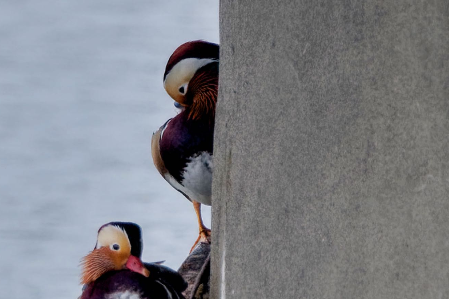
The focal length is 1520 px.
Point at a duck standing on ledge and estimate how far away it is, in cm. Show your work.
Position in the image: (190, 125)
Endpoints: (192, 40), (192, 248)
Size in pixels = 248 − 40 = 208 px
Physical size ≈ 27.0 cm
Depth = focal length × physical size ÷ size in pixels = 1520 × 27.0 ÷ 208 = 197.3 cm
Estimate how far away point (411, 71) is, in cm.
122.1
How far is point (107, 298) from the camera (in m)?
1.761
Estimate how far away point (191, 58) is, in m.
1.951
